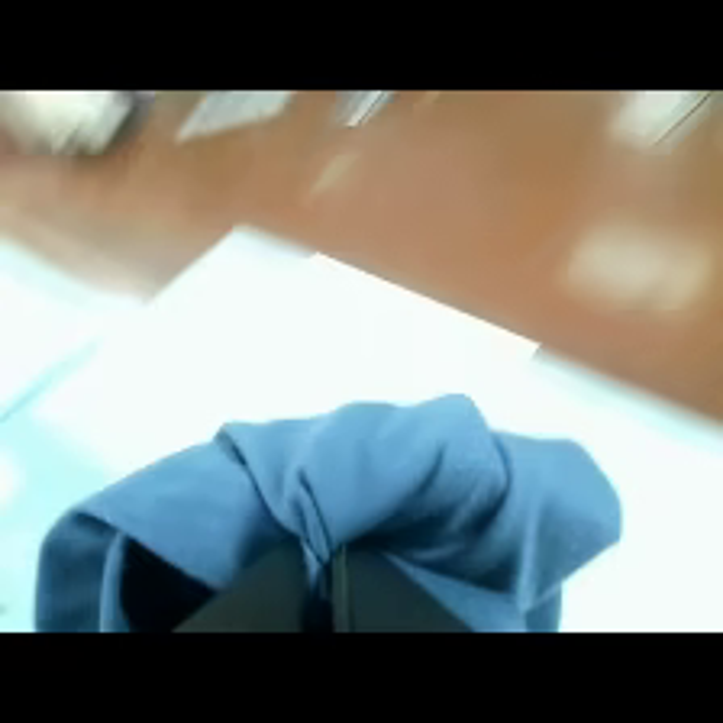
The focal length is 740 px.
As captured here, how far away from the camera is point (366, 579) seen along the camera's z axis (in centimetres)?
15.8

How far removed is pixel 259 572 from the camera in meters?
0.159

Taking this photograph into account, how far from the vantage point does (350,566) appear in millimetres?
166
